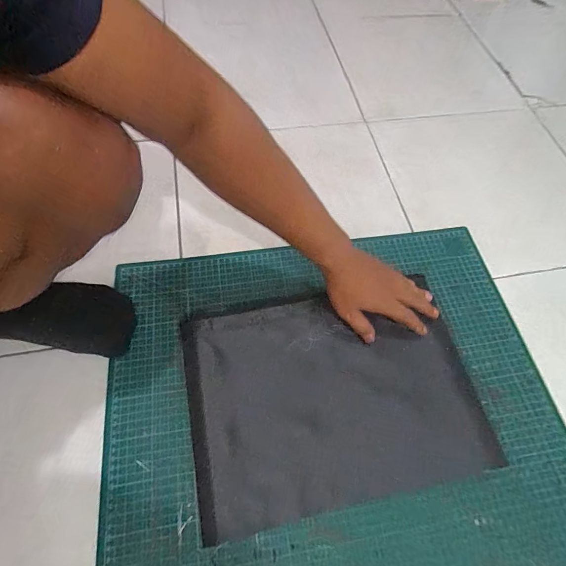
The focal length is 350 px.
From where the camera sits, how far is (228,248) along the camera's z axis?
0.574 metres

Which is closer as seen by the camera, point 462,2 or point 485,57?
point 485,57

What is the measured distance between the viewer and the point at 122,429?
0.439 m

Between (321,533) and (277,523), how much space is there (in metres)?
0.052

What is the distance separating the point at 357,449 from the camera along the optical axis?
1.424 feet

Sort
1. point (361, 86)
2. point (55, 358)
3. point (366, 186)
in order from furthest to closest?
point (361, 86), point (366, 186), point (55, 358)

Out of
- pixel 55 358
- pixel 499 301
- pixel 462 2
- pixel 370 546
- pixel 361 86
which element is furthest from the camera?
pixel 462 2

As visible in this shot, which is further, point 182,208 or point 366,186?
point 366,186

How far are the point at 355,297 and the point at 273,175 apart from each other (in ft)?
0.588

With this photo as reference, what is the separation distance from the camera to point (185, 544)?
39.2 cm

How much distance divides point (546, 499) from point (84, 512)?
0.556m

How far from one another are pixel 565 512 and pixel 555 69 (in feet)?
4.251

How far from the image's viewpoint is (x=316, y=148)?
69.4cm

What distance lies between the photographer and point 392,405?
45.6 centimetres

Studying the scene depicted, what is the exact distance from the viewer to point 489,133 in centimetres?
73.4

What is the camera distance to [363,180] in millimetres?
673

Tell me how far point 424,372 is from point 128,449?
398mm

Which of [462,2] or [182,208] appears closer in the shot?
[182,208]

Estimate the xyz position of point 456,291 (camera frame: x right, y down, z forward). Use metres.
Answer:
(0.279, 0.014, 0.560)

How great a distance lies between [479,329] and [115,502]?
54.5cm

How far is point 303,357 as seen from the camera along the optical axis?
0.475 m

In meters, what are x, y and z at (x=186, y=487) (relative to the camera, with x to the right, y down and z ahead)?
(-0.116, 0.246, 0.418)

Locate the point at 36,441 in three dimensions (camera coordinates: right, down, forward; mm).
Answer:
(-304, 196, 428)
